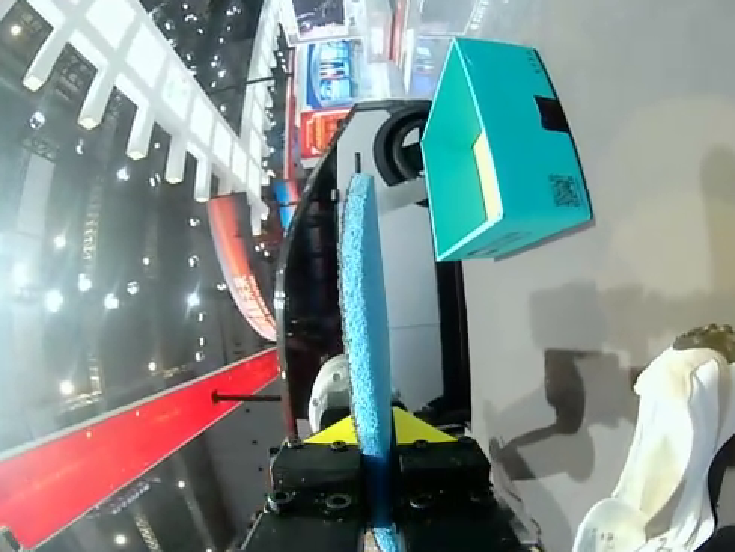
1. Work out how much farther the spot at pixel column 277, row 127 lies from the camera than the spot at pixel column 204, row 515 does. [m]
2.12
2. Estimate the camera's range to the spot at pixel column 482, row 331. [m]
0.83
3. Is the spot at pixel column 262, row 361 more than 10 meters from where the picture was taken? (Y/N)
N
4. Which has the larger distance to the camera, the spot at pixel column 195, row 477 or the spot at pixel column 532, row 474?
spot at pixel column 195, row 477
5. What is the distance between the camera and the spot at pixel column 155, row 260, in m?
5.03
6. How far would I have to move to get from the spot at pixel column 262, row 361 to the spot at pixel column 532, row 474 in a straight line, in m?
6.85
